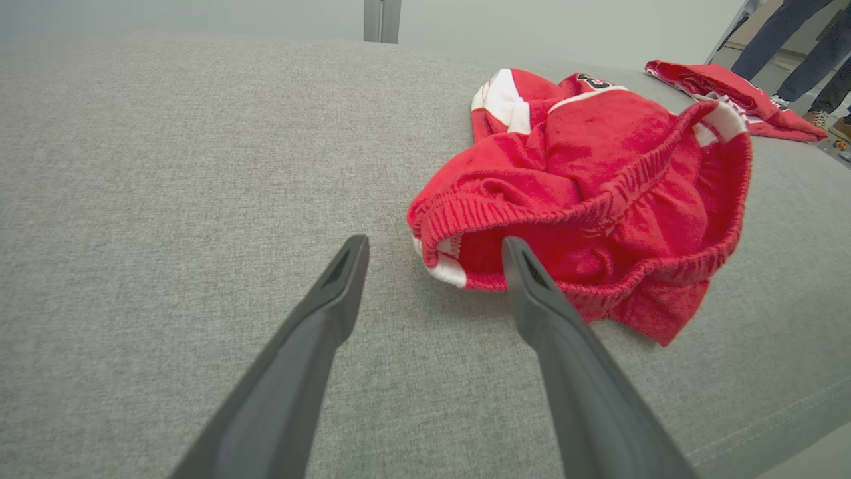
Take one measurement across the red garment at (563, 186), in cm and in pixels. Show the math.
Real size: about 13.4 cm
Edge pixels: (455, 156), (739, 236)
Size in pixels = sqrt((739 - 455)^2 + (236 - 156)^2) = 295 px
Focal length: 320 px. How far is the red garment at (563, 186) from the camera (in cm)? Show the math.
Depth = focal length * real size / size in pixels = 320 * 13.4 / 295 = 14.5 cm
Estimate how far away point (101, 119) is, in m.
0.213
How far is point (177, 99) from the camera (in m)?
0.239
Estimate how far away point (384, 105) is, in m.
0.272
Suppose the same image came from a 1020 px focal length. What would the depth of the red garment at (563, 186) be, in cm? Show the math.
Depth = focal length * real size / size in pixels = 1020 * 13.4 / 295 = 46.3 cm
